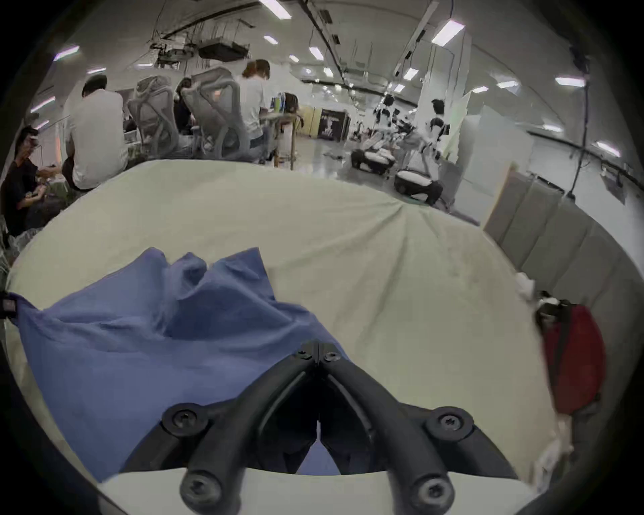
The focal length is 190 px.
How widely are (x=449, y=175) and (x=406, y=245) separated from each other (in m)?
3.094

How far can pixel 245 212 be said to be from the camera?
41.6 cm

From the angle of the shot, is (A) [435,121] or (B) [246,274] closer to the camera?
(B) [246,274]

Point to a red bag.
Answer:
[574, 361]

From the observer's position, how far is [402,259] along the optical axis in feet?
1.242

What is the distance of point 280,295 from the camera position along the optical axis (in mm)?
256

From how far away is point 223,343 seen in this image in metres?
0.165

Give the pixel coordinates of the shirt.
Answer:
(157, 348)

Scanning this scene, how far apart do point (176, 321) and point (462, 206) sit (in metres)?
3.164

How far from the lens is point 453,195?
2286 mm

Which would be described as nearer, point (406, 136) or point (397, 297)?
point (397, 297)

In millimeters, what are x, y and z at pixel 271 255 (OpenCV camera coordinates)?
(-85, -3, 316)

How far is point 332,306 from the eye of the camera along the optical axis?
0.257m

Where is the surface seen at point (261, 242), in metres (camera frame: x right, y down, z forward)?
(-0.111, -0.028, 0.338)

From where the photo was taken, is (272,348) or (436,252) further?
(436,252)

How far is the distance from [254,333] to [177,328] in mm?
97

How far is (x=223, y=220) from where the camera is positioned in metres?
0.374

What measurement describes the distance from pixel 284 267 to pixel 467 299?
362 millimetres

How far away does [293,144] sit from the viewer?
6.744 feet
